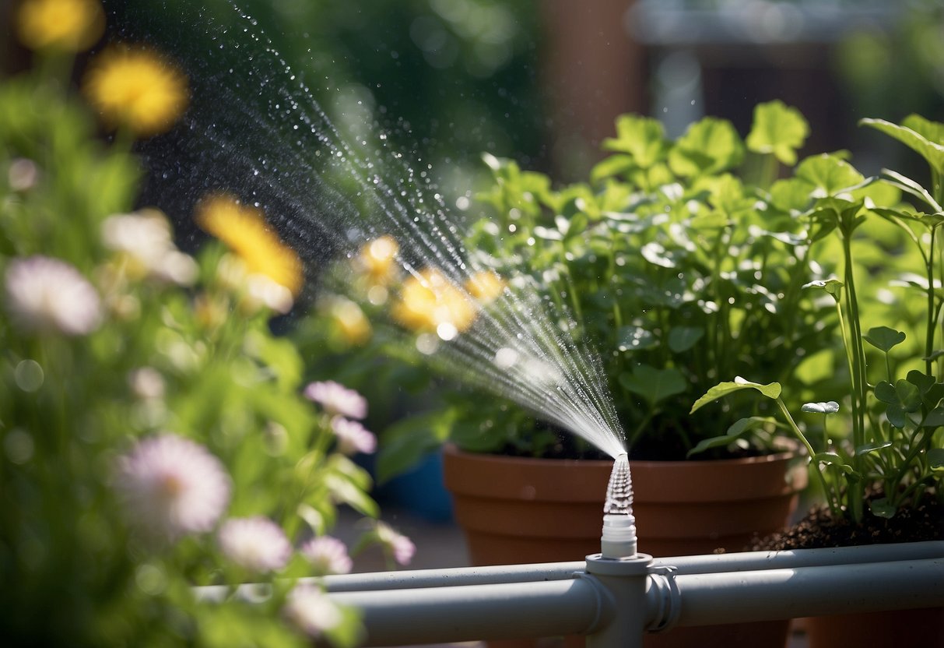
1. Using depth, how far is the plant stem at (x=856, y=378) from the green plant at (x=665, y=275)?
6.8 inches
2. Tell me if the green plant at (x=665, y=275) is wider than 8 inches.
Yep
3. Give the true size of the plant stem at (x=856, y=378) along its longest axis.
7.4 inches
